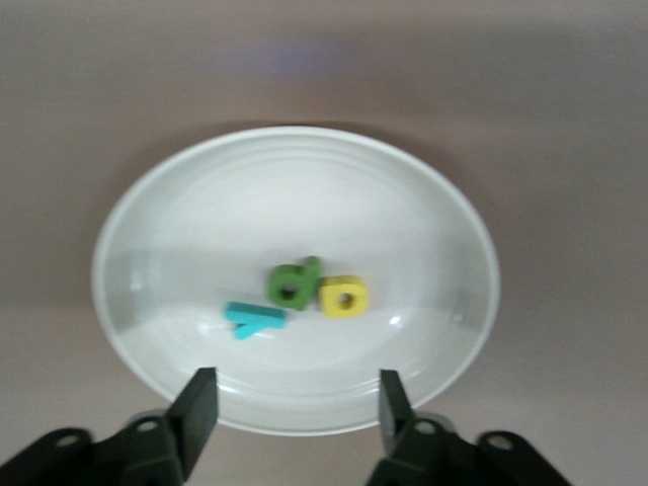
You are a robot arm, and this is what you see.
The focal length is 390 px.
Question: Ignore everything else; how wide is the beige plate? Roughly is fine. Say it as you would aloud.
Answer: nineteen centimetres

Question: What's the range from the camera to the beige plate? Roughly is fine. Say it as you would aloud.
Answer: nineteen centimetres

